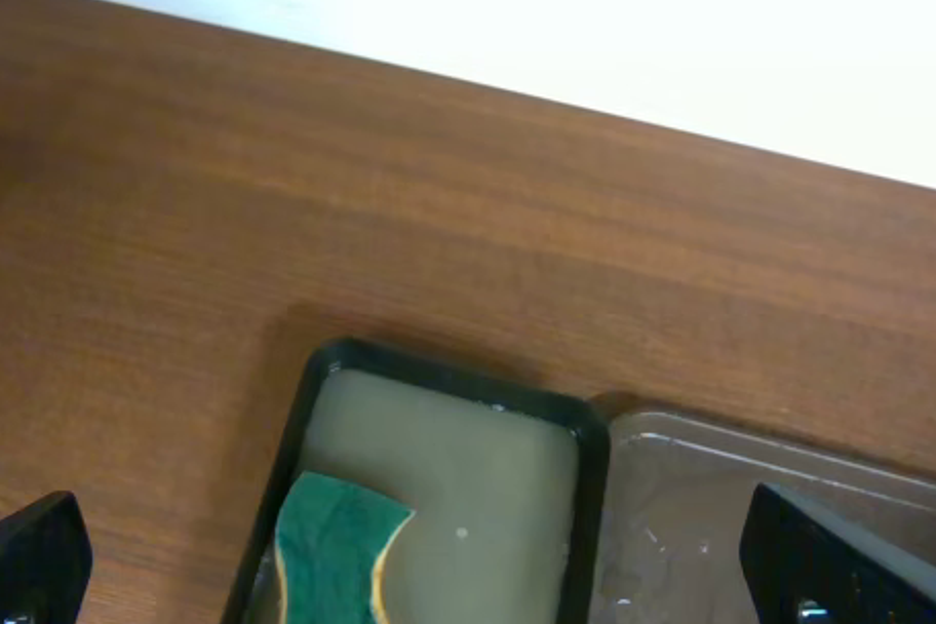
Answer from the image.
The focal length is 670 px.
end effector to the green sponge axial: 21 centimetres
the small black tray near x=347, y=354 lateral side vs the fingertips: left
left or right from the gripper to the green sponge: left
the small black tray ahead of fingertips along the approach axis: 30 centimetres
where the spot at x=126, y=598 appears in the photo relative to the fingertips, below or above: below
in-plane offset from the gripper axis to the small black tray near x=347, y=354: left by 5 centimetres, then down by 15 centimetres
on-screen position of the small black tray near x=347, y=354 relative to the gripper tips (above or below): above
